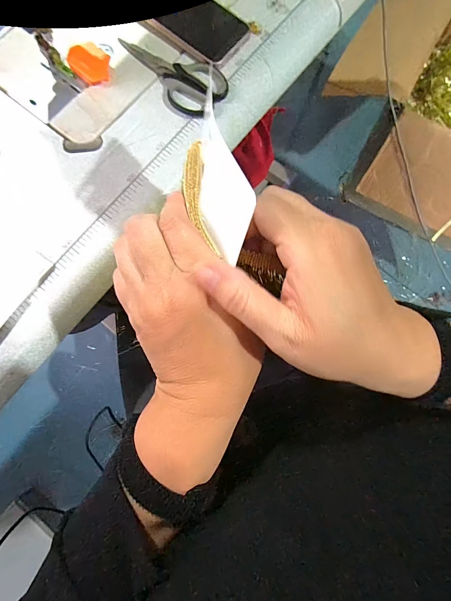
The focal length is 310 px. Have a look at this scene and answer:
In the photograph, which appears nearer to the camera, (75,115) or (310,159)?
(75,115)

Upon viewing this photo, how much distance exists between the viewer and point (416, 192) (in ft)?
2.675

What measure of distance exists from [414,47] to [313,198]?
0.510m

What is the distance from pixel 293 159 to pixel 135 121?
1061mm

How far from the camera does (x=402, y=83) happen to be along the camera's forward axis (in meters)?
0.789

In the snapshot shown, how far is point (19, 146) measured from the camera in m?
0.343

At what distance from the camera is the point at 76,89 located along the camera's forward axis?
1.196ft

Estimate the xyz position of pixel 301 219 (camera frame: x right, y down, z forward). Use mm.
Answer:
(40, -42, 162)

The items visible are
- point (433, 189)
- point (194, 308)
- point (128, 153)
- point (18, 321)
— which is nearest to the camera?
point (194, 308)

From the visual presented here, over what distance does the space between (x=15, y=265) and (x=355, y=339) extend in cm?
33.0

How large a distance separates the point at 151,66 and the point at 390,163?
2.228 feet

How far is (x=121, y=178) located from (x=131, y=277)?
0.689 feet

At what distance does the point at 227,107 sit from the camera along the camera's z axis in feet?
1.211

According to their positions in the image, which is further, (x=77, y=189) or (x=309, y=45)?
(x=309, y=45)

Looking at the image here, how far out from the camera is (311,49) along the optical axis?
0.416 m

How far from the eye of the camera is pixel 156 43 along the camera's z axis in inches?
14.97

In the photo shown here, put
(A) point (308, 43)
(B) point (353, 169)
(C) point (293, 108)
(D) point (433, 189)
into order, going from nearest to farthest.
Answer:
(A) point (308, 43), (D) point (433, 189), (B) point (353, 169), (C) point (293, 108)

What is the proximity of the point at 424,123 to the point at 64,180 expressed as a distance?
0.818 m

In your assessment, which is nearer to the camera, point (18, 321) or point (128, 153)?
point (18, 321)

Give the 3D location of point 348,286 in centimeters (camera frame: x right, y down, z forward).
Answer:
(6.1, -0.7, 15.4)

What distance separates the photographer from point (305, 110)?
118.9 centimetres

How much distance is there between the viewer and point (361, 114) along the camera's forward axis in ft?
3.423

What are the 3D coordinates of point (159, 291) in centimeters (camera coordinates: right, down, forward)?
(-3.7, -0.5, 17.3)
